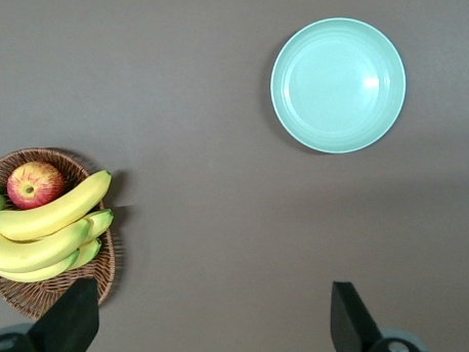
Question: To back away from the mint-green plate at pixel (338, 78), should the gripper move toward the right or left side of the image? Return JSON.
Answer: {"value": "left"}

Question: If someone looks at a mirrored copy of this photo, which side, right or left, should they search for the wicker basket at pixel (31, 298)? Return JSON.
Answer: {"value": "right"}

